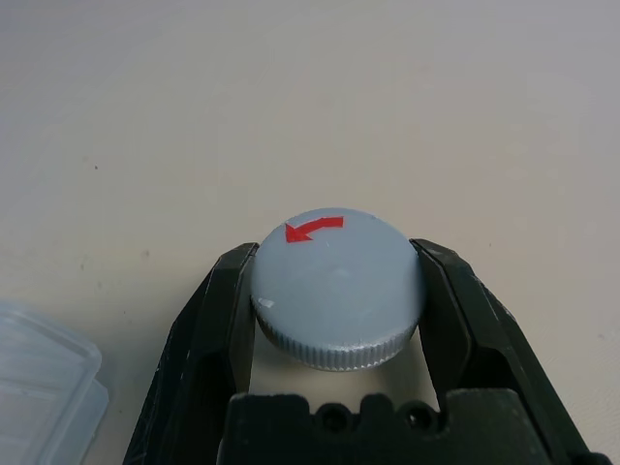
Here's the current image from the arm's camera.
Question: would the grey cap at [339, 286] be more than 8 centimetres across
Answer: no

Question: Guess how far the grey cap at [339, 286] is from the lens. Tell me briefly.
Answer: The grey cap at [339, 286] sits 10.4 centimetres from the camera.

